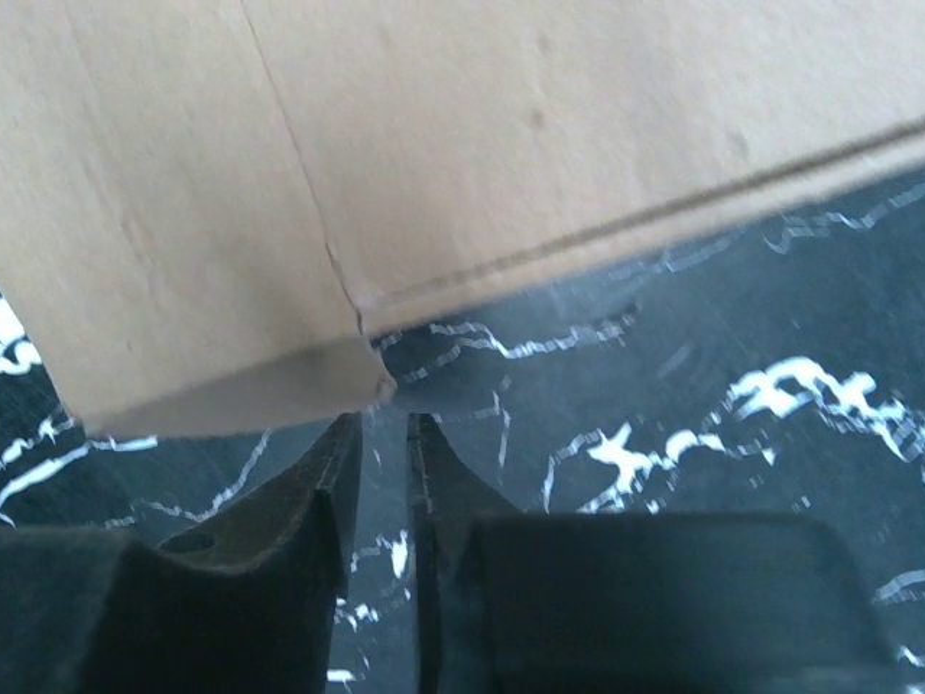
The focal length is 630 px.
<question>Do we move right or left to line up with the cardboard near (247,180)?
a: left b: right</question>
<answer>a</answer>
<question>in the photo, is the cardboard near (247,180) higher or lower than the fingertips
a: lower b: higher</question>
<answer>b</answer>
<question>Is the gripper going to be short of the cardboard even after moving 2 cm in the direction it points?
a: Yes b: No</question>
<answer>b</answer>
